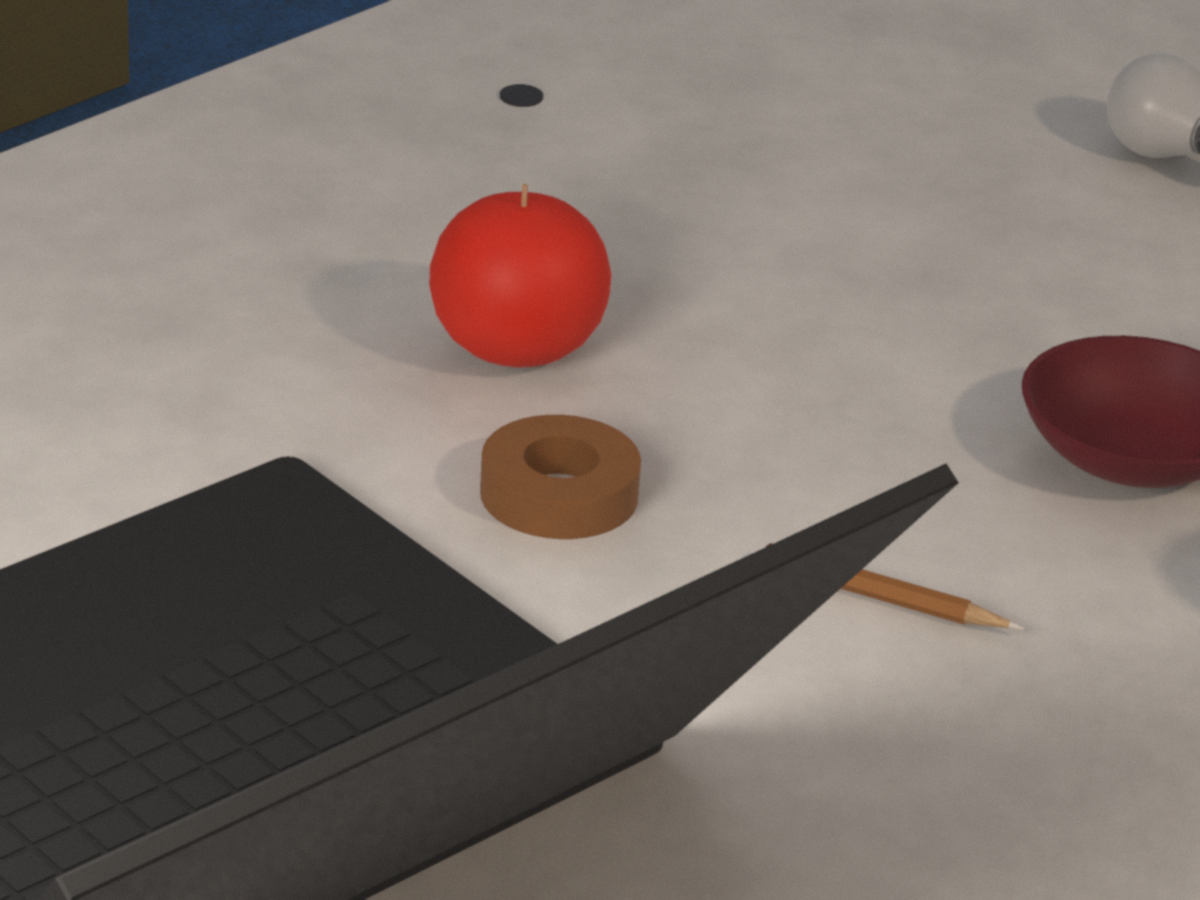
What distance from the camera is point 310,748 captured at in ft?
4.273

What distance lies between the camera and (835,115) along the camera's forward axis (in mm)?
1789

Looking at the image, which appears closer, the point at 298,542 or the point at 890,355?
the point at 298,542

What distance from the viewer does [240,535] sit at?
4.651 feet

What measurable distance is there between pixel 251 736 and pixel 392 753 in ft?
0.945

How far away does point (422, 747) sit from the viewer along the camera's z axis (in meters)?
1.045

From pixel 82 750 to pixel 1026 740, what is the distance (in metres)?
0.360

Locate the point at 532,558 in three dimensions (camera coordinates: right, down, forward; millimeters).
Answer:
(-28, 44, 1437)

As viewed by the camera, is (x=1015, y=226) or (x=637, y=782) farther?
(x=1015, y=226)

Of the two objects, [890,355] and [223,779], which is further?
[890,355]

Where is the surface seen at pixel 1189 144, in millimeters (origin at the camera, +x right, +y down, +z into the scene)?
(292, -151, 1736)

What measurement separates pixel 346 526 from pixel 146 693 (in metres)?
0.138

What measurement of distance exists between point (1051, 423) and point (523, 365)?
23.2 centimetres

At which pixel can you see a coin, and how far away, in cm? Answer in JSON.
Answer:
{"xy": [521, 95], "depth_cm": 178.3}

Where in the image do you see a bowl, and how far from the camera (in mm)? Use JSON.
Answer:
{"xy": [1120, 408], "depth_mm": 1552}

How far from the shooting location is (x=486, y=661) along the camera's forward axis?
1355 mm

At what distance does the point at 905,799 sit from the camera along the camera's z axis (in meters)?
1.317

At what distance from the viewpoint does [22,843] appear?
124.5 cm

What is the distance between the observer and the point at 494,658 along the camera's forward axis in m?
1.357
